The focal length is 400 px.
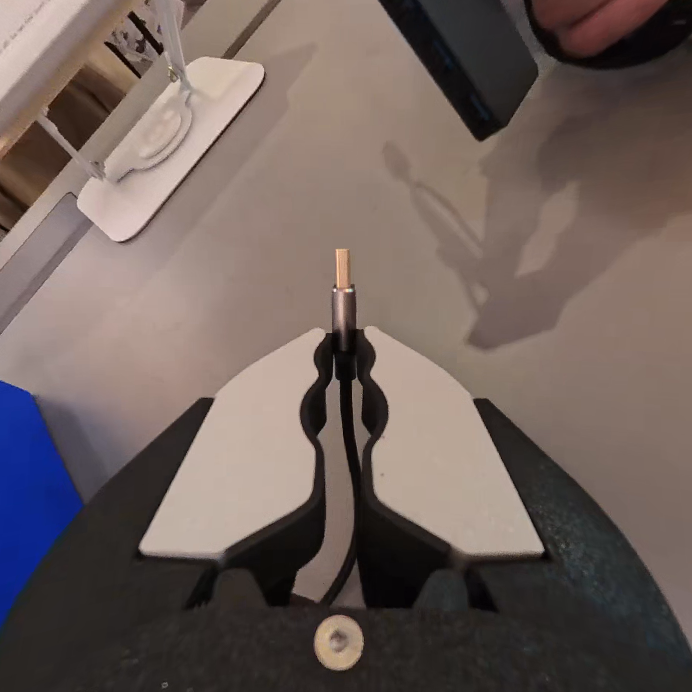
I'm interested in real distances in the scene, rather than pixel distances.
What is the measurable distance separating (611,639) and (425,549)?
0.026 meters

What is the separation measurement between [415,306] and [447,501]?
0.159m

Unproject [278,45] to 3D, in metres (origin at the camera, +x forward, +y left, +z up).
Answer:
(0.421, 0.068, 0.302)

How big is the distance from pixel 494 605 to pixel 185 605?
0.043 meters

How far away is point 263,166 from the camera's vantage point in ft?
1.120

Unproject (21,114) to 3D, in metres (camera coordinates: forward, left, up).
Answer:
(0.283, 0.221, 0.157)

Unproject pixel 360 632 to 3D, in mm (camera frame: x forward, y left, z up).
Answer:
(49, -2, -36)

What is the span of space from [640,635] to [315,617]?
43mm

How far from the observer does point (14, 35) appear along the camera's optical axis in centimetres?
27.5

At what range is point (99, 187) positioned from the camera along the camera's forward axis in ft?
1.510

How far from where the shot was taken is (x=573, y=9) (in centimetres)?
17.4

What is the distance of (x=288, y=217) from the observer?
0.983ft

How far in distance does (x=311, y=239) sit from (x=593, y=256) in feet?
0.551

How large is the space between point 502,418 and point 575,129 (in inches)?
8.25

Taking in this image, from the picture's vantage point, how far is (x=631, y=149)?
205mm

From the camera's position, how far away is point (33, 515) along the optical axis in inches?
8.72

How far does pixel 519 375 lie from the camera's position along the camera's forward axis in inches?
7.14

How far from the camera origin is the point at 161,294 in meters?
0.331
